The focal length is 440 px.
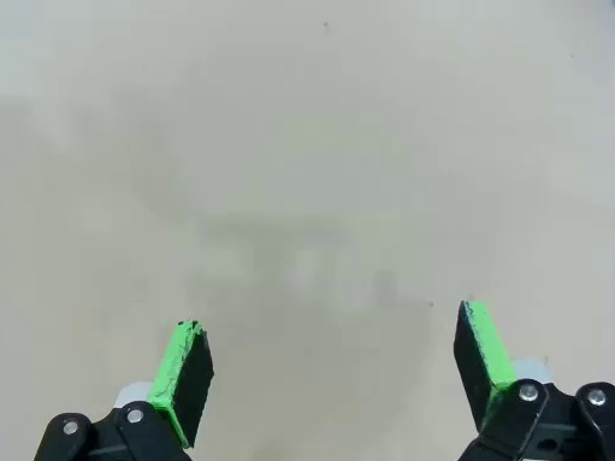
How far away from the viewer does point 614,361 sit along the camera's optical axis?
257 millimetres

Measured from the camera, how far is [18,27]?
277mm

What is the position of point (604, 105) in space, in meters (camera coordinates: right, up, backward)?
(0.237, 0.097, -0.282)

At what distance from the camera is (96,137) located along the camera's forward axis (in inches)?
10.36

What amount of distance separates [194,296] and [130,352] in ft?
0.176

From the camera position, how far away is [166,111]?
0.876ft

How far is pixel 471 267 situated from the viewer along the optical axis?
260 mm

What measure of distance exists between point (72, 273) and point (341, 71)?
0.217 metres

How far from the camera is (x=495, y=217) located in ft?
0.868

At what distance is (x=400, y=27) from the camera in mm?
281

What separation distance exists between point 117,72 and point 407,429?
302mm

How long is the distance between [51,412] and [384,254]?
0.238 metres

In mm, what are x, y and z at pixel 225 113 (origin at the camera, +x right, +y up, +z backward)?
(-51, 74, -268)

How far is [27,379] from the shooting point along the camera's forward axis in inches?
9.37

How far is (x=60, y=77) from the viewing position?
0.270m

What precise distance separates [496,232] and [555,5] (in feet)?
0.692

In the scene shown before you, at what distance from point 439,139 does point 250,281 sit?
148mm

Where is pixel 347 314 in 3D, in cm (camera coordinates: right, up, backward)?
(2.4, -4.9, -25.3)
